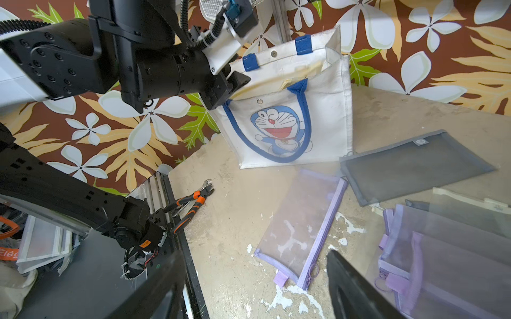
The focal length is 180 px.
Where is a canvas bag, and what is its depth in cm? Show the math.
Pixel: (284, 122)
Opposite edges: (276, 46), (286, 164)
Span in pixels = √((286 − 276)² + (164 − 46)²) = 118 px
True span ≈ 28.0 cm
Distance = focal length × true span / span in pixels = 180 × 28.0 / 118 = 42.7 cm
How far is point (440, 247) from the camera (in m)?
0.245
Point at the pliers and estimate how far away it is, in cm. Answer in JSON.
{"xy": [206, 189], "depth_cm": 54.8}
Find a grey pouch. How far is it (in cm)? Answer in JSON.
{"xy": [428, 161], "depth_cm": 36.8}
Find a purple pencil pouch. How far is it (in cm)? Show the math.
Pixel: (291, 243)
Opposite edges: (278, 285), (316, 172)
Span in pixels = √((316 − 278)² + (285 − 172)²) = 119 px
True span ≈ 24.4 cm
Distance = focal length × true span / span in pixels = 180 × 24.4 / 119 = 36.9 cm
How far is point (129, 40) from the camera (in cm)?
18.5
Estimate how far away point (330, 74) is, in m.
0.304
